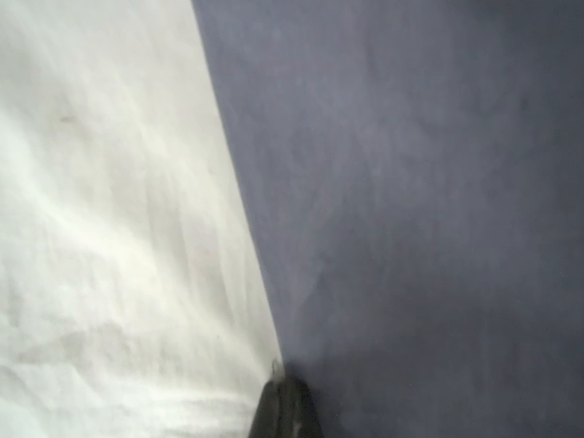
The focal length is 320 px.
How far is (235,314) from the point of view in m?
0.095

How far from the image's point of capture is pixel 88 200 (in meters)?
0.090

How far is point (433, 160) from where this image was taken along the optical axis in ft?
0.246

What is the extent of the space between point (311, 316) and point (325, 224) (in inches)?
1.00

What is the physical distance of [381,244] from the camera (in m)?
0.083

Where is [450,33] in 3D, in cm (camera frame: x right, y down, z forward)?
(3.4, -3.7, 6.8)

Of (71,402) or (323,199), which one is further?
(71,402)

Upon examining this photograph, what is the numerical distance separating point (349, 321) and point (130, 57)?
0.087 metres

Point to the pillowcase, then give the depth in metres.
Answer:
(34,172), 0.091 metres

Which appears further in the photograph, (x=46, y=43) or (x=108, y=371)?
(x=108, y=371)

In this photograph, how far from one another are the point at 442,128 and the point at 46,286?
0.121 metres

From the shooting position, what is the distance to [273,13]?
0.072m

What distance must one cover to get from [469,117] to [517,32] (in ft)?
0.057

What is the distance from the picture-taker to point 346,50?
0.233 feet

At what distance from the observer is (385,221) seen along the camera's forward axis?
0.081 meters

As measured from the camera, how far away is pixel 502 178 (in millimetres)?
74

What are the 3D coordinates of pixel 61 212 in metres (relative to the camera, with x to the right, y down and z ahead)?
(-0.068, -0.002, 0.092)
